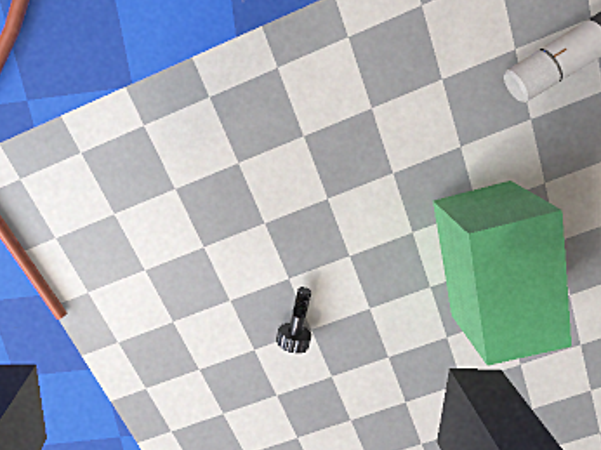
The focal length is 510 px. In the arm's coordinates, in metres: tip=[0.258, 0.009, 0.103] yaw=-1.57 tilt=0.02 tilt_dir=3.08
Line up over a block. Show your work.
Block: at (506, 270)
Where the gripper would land: (245, 265)
Error right in the image ~ 0.089 m
Error up in the image ~ 0.016 m
Image right, in the arm's axes = (cos(yaw), sin(yaw)) = (cos(-1.57), sin(-1.57)) = (0.001, -1.000)
Image up, in the arm's axes = (-sin(yaw), cos(yaw)) = (1.000, 0.001)
Move = error right * image right + error up * image up = 0.089 * (0.001, -1.000) + 0.016 * (1.000, 0.001) = (0.016, -0.089) m
Goal = tip + move = (0.258, 0.009) + (0.016, -0.089) = (0.274, -0.080) m
Length of the move = sqrt(0.016**2 + (-0.089)**2) = 0.090 m
Lined up to begin with (within 0.02 m)? 0.090 >= 0.02, so no
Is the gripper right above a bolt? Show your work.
Bolt: at (294, 329)
Where the gripper would land: (245, 265)
Error right in the image ~ 0.021 m
Error up in the image ~ -0.024 m
Image right, in the arm's axes = (cos(yaw), sin(yaw)) = (cos(-1.57), sin(-1.57)) = (0.001, -1.000)
Image up, in the arm's axes = (-sin(yaw), cos(yaw)) = (1.000, 0.001)
Move = error right * image right + error up * image up = 0.021 * (0.001, -1.000) + (-0.024) * (1.000, 0.001) = (-0.024, -0.021) m
Goal = tip + move = (0.258, 0.009) + (-0.024, -0.021) = (0.234, -0.012) m
Length of the move = sqrt((-0.024)**2 + (-0.021)**2) = 0.032 m
Lined up (within 0.02 m)? 0.032 >= 0.02, so no
